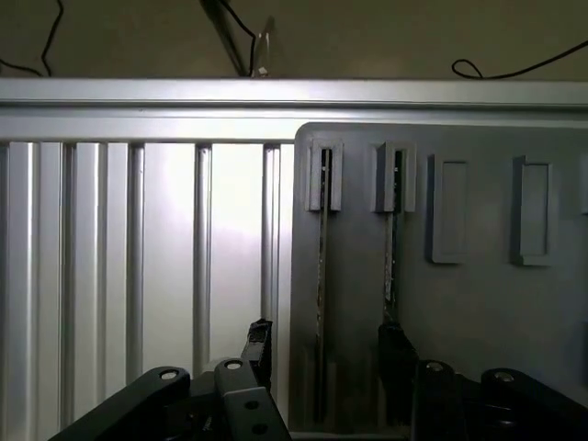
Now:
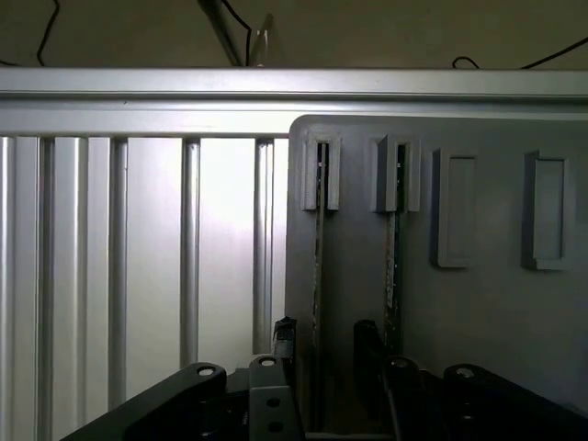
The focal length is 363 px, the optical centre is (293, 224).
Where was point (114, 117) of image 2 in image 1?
[131, 123]
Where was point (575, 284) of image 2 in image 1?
[559, 279]
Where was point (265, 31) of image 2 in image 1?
[267, 34]
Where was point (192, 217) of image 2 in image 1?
[204, 217]
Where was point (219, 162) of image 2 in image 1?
[229, 165]
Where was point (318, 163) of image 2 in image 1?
[322, 168]
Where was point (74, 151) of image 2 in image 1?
[95, 155]
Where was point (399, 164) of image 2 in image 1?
[396, 169]
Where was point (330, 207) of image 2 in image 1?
[333, 208]
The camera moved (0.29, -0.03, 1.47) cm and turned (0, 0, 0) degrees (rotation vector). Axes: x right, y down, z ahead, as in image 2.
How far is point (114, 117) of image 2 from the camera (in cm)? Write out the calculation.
Same point in image 1: (131, 123)
Lens distortion: small
Without the rotation = (131, 123) rotated by (0, 0, 0) degrees = (131, 123)
Disparity in x = 131 - 114 = 17 px
Pixels from centre = 131 - 293 = -162 px
Depth = (focal length · move right - pixels from centre · move ahead) / disparity = (363 · 0.29 - (-162) · 1.47) / 17 = (105.27 - (-238.14)) / 17 = 343.41 / 17 = 20.2 cm
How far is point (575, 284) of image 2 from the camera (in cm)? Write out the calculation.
Same point in image 1: (559, 279)
Lens distortion: small
Without the rotation = (559, 279) rotated by (0, 0, 0) degrees = (559, 279)
Disparity in x = 559 - 575 = -16 px
Pixels from centre = 559 - 293 = 266 px
Depth = (focal length · move right - pixels from centre · move ahead) / disparity = (363 · 0.29 - 266 · 1.47) / (-16) = (105.27 - 391.02) / (-16) = -285.75 / (-16) = 17.9 cm
